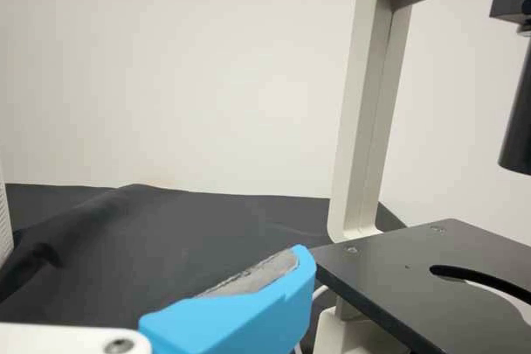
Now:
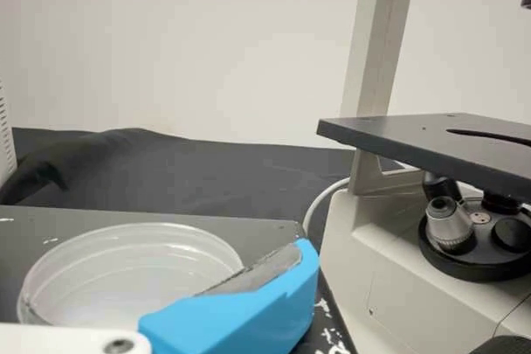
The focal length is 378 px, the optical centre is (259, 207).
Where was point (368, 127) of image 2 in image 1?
[351, 266]
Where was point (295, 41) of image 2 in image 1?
[292, 118]
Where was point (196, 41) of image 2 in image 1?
[196, 116]
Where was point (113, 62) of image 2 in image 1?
[116, 133]
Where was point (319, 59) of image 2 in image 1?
[314, 135]
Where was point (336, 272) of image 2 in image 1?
out of view
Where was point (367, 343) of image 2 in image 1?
out of view
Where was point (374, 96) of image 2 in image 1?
[360, 219]
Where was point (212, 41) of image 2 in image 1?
[212, 116]
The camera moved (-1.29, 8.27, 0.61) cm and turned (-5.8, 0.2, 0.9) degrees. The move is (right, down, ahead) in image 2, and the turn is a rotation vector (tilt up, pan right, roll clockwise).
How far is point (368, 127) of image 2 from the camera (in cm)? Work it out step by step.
In image 1: (351, 266)
Lens distortion: small
With the camera's turn undone = (351, 266) rotated by (5.8, -0.2, -0.9) degrees = (349, 226)
Parallax in y = 226 - 127 = 99 px
Pixels from centre = 226 - 207 = 19 px
Depth = (focal length * move down - pixels from centre * move ahead) / parallax = (378 * 8.27 - 19 * 0.61) / 99 = (3126.06 - 11.59) / 99 = 3114.47 / 99 = 31.5 cm
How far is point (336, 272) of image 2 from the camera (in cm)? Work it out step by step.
In image 1: out of view, so can't triangulate
Estimated depth: about 41.0 cm
